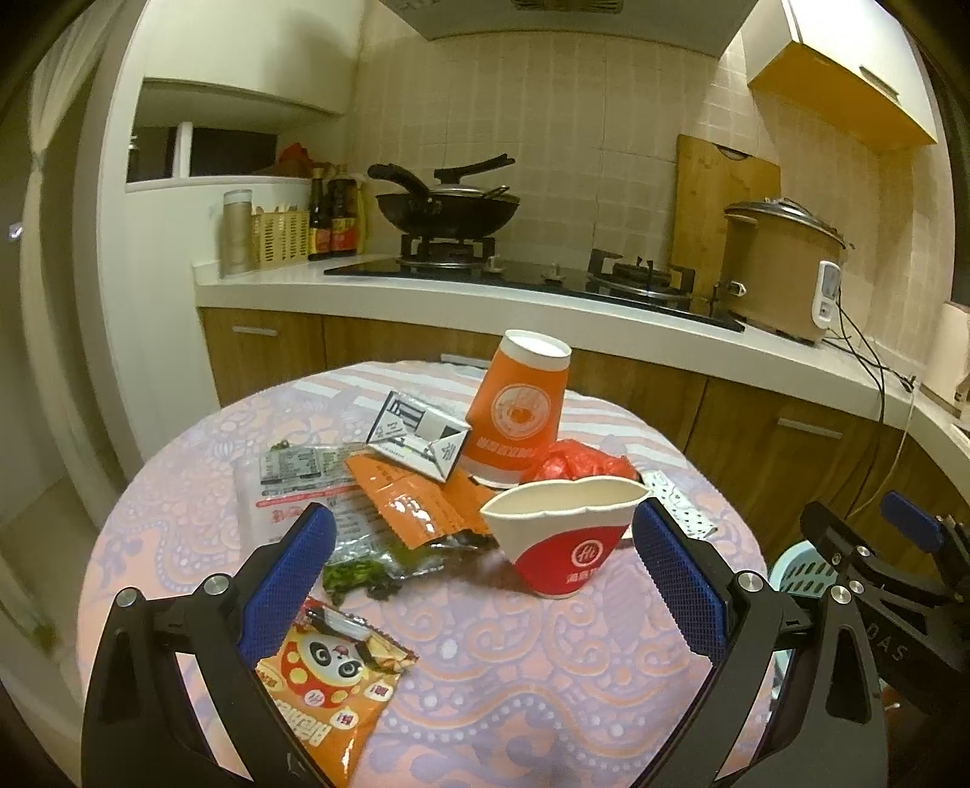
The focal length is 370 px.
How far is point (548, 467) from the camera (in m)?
0.245
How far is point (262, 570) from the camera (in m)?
0.070
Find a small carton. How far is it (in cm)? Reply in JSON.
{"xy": [418, 433], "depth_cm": 22.6}
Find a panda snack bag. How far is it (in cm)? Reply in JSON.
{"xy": [330, 679], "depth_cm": 14.7}
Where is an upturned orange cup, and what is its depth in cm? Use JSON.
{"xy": [521, 412], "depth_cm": 27.2}
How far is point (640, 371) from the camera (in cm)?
46.2
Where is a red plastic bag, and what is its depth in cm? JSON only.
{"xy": [576, 467], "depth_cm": 24.0}
